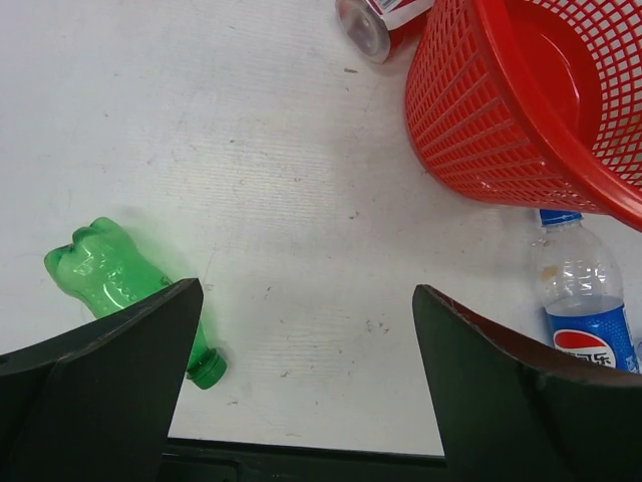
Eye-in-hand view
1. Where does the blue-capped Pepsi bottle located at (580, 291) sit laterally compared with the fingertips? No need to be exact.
22 cm to the right.
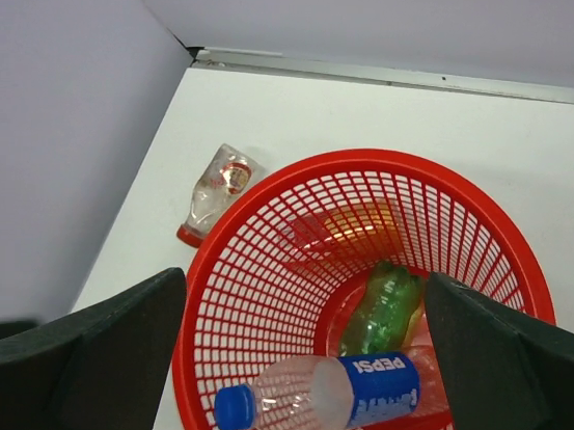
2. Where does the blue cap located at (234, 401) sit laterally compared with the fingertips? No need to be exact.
4 cm to the left.
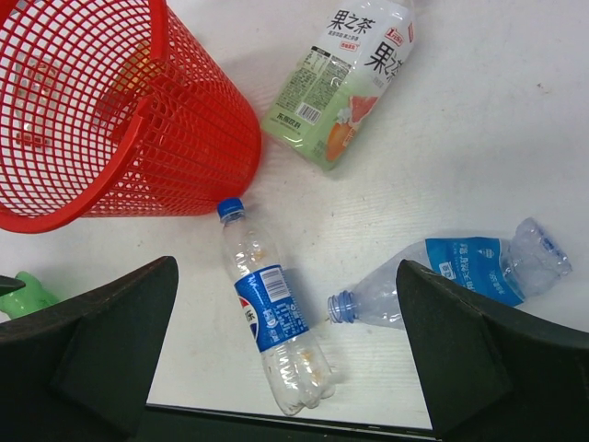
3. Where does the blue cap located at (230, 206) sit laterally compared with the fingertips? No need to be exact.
7 cm to the left.
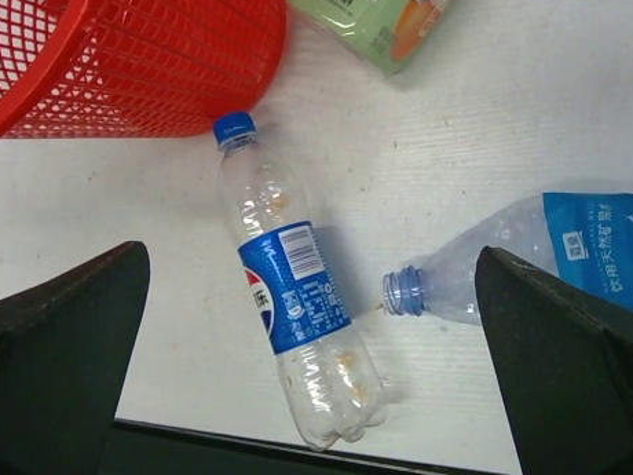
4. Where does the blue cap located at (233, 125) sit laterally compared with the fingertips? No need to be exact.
6 cm to the left.
